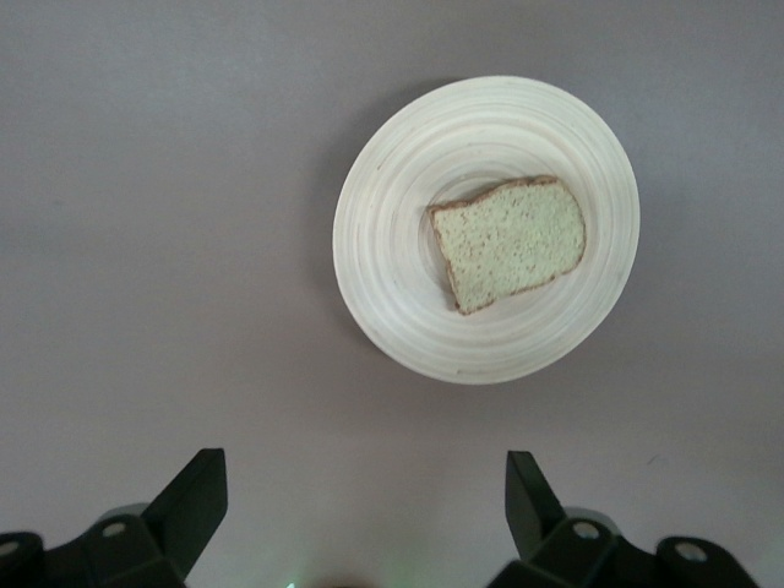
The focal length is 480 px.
Input: What's the plate at 478,134's width?
Output: 30.0 cm
Input: Do you know how wide the bread at 507,239 is?
Output: 13.9 cm
Input: Range to the plate at 478,134?
Output: 44.3 cm
Input: depth of the bread at 507,239
Output: 47.4 cm
Input: In three-dimensional space, how far apart are the bread at 507,239 and the plate at 478,134?
Output: 10.5 cm
